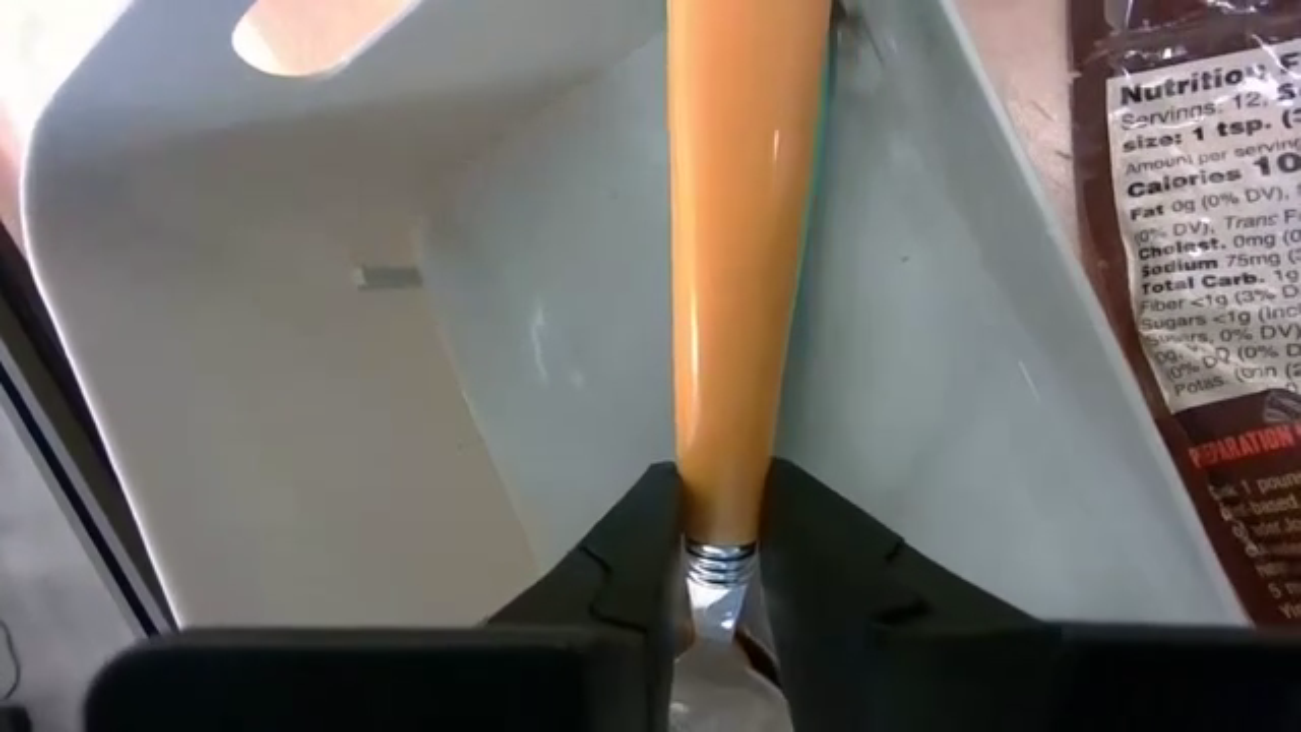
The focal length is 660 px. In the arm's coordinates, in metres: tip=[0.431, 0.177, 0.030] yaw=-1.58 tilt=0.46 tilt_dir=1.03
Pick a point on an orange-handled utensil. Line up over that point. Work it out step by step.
Orange-handled utensil: at (742, 242)
Spot straight below the gripper: (717, 486)
Error right in the picture ≈ 0.011 m
Error up in the picture ≈ 0.038 m
Picture right, in the arm's axes = (cos(yaw), sin(yaw)) = (cos(-1.58), sin(-1.58)) = (-0.009, -1.000)
Picture up, in the arm's axes = (-sin(yaw), cos(yaw)) = (1.000, -0.009)
Move = error right × picture right + error up × picture up = 0.011 × (-0.009, -1.000) + 0.038 × (1.000, -0.009) = (0.038, -0.011) m
Target = tip + move = (0.431, 0.177) + (0.038, -0.011) = (0.469, 0.166) m
Distance to move = √(0.038² + (-0.011)²) = 0.040 m
Already lined up (within 0.02 m)? 0.040 ≥ 0.02, so no
